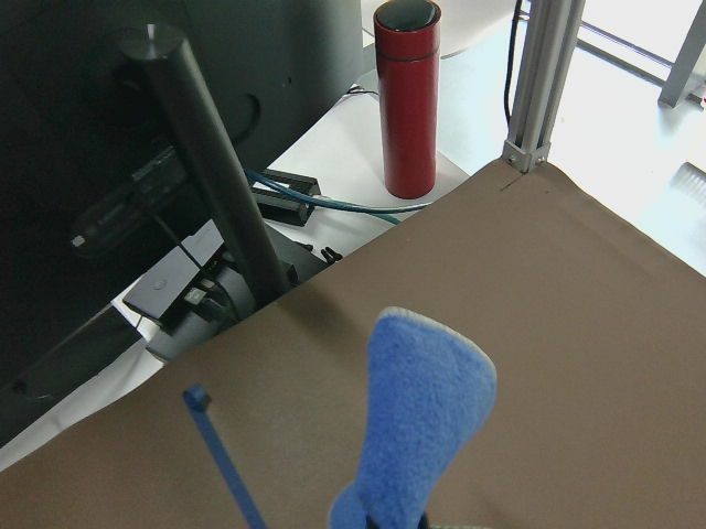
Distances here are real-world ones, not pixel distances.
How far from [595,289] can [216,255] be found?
14.40 inches

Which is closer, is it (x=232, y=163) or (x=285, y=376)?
(x=232, y=163)

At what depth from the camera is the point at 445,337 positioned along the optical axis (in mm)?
188

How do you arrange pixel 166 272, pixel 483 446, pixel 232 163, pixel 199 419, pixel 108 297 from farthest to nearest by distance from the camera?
1. pixel 166 272
2. pixel 108 297
3. pixel 199 419
4. pixel 483 446
5. pixel 232 163

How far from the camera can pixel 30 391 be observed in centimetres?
48.5

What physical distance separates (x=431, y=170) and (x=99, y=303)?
0.39m

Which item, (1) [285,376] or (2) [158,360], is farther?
(2) [158,360]

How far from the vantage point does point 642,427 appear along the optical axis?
362 mm

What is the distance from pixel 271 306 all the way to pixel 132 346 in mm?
196

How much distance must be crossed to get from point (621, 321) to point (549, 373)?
3.02 inches

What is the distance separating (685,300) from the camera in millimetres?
414

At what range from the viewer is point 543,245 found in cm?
45.9

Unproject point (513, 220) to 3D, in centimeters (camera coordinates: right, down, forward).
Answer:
(14.9, -3.9, 47.8)

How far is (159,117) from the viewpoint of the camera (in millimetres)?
300

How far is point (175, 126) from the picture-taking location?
11.87 inches

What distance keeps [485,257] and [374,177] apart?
0.843 feet

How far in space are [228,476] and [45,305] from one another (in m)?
0.19

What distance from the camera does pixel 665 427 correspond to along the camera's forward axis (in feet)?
1.18

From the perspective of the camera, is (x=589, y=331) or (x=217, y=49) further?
(x=589, y=331)

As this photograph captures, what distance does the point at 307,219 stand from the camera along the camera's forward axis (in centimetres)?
63.1

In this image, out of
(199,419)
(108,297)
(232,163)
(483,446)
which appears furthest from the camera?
(108,297)

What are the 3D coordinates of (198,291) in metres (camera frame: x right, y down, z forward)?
(-0.159, 0.029, 0.519)

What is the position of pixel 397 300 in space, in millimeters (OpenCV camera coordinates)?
(37, 32, 441)
